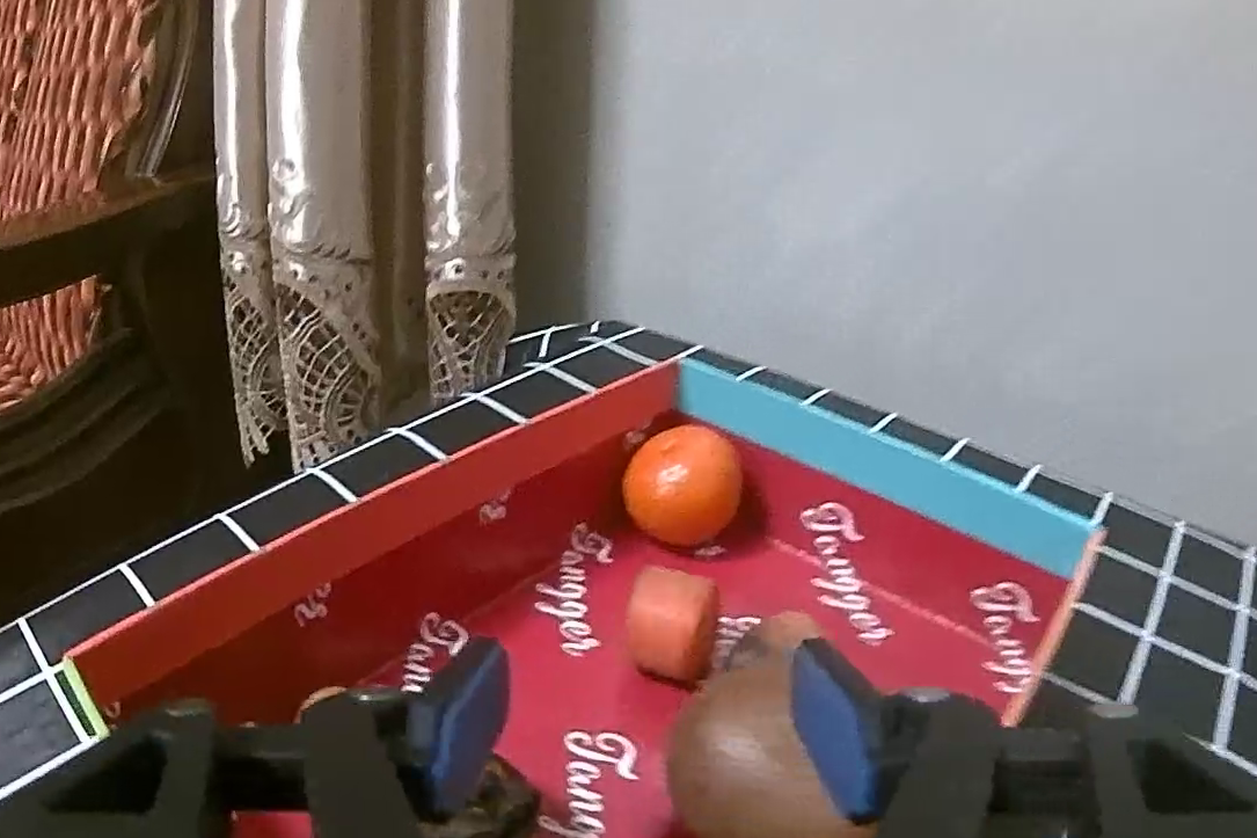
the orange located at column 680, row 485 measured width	1.7 inches
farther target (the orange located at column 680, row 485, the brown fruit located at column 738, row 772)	the orange
